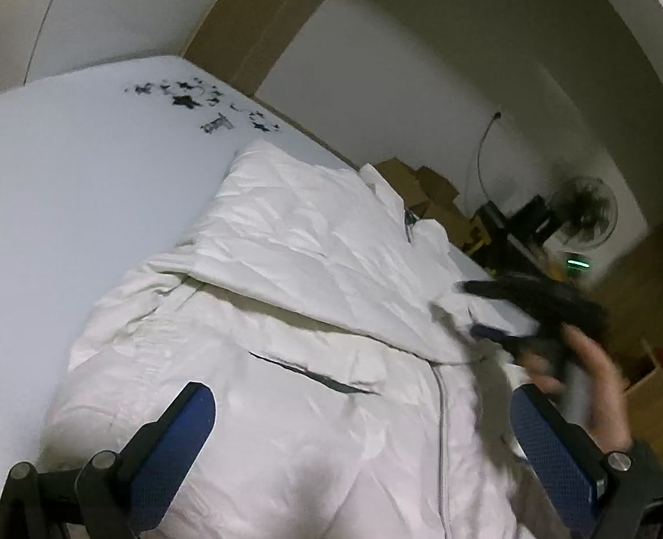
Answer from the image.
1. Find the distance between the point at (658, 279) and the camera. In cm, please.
About 172.6 cm from the camera.
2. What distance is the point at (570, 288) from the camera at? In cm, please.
Maybe 31.3 cm.
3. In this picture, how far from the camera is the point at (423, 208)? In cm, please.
Roughly 150.9 cm from the viewpoint.
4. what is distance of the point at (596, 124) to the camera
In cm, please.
159.0 cm.
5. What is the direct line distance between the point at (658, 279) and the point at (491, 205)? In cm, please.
Roughly 147.1 cm in a straight line.
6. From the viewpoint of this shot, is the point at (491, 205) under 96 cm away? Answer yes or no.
no
